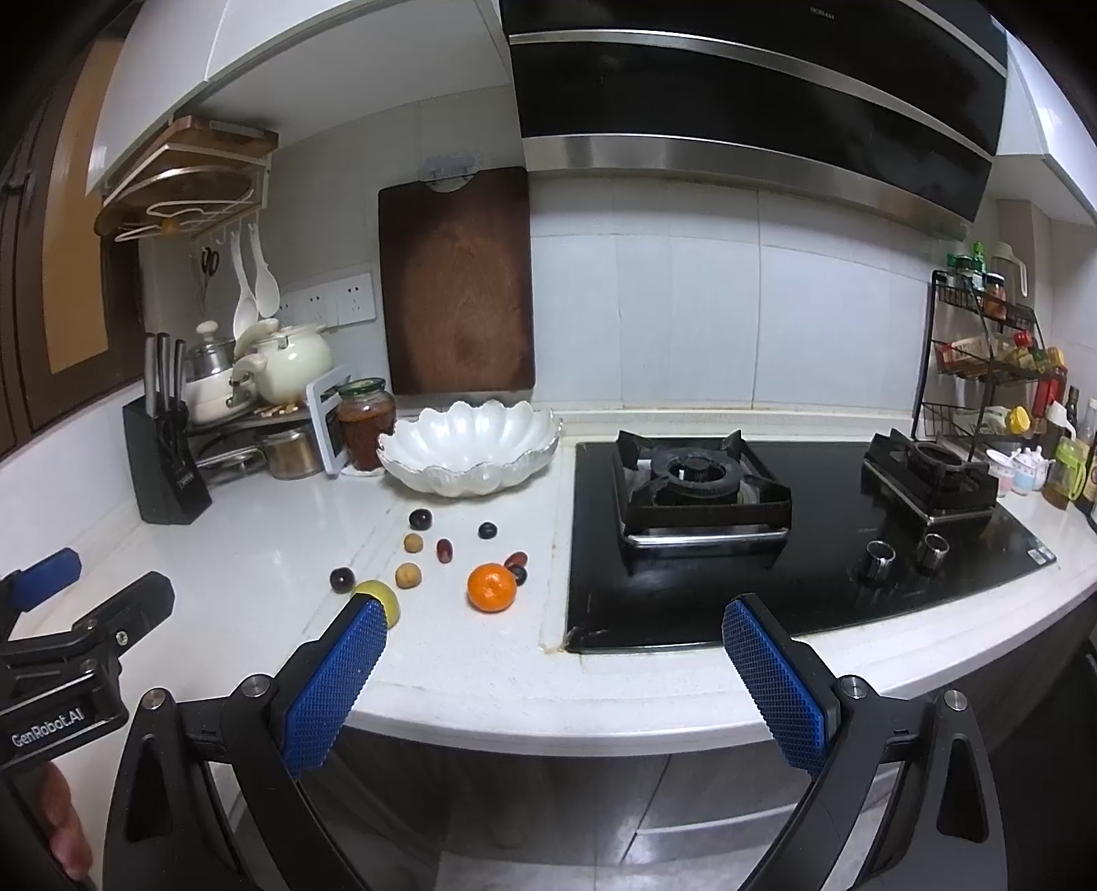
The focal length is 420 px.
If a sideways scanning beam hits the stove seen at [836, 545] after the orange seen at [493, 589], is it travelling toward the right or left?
right
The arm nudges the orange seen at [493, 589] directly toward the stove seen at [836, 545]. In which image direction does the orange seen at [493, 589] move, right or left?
right
